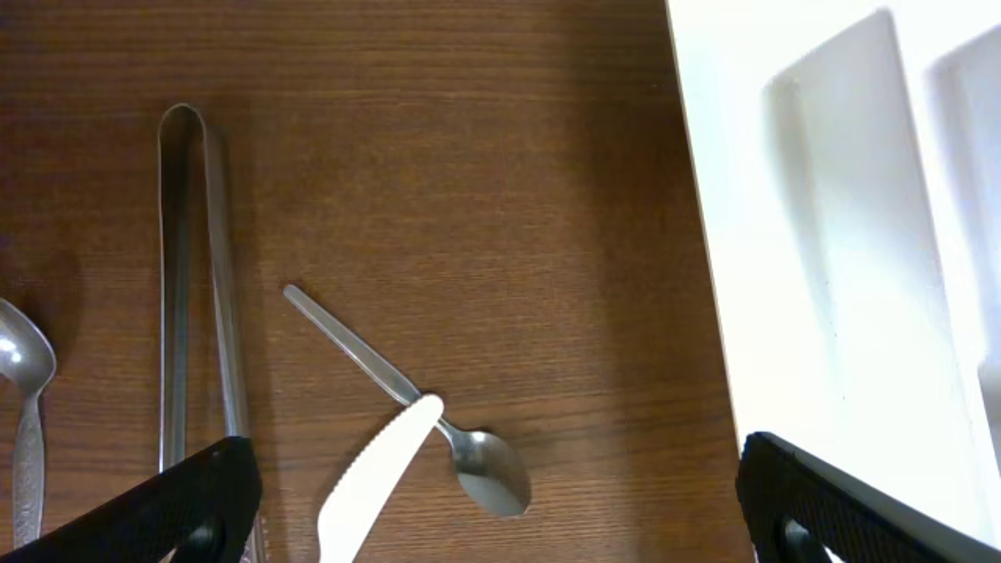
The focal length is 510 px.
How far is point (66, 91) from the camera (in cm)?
22.9
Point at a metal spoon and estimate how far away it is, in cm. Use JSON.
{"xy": [491, 471], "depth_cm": 21.2}
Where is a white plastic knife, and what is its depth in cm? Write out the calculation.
Pixel: (360, 494)
Endpoints: (352, 462), (393, 488)
Apparent span = √((393 - 352)² + (488 - 462)²) = 49 px
Actual span ≈ 2.1 cm
Distance from the camera = focal length · actual span / apparent span = 510 · 2.1 / 49 = 21.9 cm
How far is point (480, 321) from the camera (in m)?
0.230
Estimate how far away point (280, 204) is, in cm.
23.0
